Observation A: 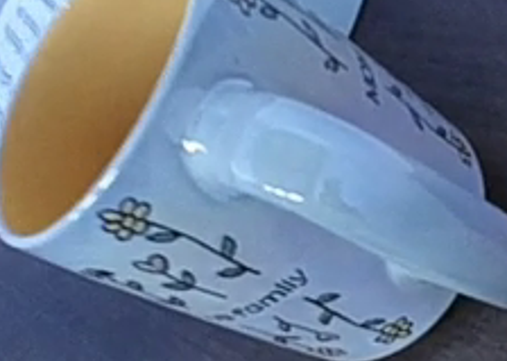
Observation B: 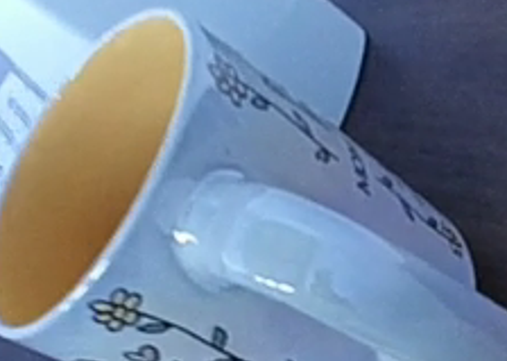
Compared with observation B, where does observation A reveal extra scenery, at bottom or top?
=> bottom
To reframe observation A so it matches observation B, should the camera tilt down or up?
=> up
